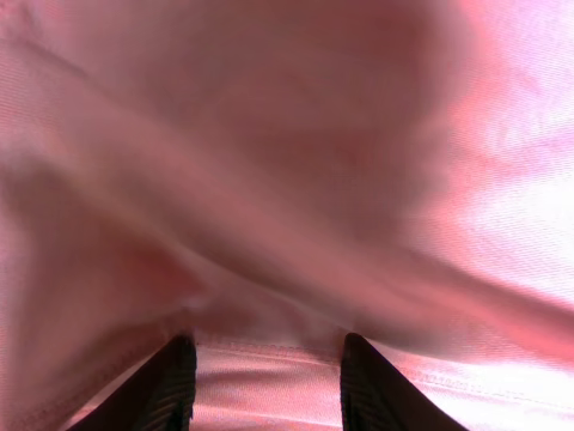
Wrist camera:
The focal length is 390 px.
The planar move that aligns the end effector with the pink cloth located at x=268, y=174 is 0 cm right and 4 cm up.
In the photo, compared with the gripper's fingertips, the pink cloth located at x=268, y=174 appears higher.
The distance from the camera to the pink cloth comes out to 9 cm.
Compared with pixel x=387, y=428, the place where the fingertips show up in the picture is higher.
